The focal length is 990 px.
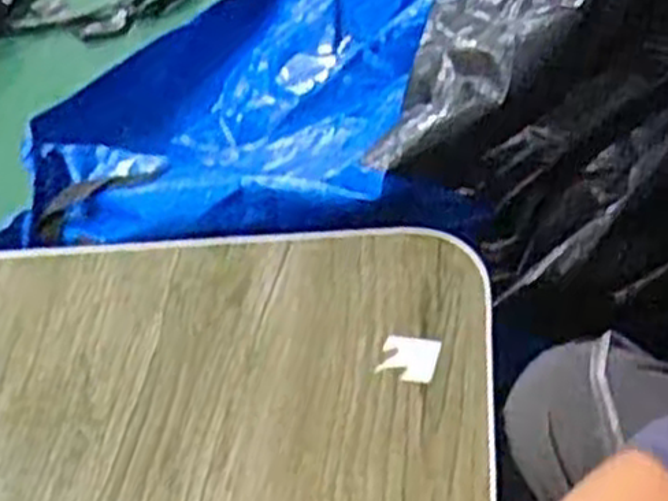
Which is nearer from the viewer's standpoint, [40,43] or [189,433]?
[189,433]

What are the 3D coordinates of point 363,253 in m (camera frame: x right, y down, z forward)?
(0.020, 0.002, 0.652)

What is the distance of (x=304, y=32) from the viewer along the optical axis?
110.5cm

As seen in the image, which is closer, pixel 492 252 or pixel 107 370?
pixel 107 370

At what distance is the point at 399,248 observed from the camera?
0.650 m

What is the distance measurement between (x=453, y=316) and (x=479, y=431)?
0.269ft

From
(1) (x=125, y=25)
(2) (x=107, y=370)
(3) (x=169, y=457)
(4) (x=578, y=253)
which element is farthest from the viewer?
(1) (x=125, y=25)

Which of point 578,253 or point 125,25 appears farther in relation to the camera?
point 125,25

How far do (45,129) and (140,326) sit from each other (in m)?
0.410

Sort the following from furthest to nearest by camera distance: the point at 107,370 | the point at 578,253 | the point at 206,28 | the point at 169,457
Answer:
the point at 206,28
the point at 578,253
the point at 107,370
the point at 169,457

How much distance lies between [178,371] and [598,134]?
1.191 feet

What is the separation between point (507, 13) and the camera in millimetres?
753

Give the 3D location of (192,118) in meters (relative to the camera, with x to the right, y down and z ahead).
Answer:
(-0.144, -0.138, 1.057)

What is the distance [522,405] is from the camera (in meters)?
0.534

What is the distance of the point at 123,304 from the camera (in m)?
0.657

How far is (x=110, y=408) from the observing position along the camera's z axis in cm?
59.6

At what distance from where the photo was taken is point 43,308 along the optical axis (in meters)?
0.666

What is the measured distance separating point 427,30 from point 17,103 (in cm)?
118.1

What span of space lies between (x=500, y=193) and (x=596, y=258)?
0.097 meters

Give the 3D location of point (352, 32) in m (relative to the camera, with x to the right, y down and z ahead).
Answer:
(0.020, -0.237, 1.076)

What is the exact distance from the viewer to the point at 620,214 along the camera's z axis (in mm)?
678

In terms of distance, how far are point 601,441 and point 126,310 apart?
1.023 ft

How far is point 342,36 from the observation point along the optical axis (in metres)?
1.081
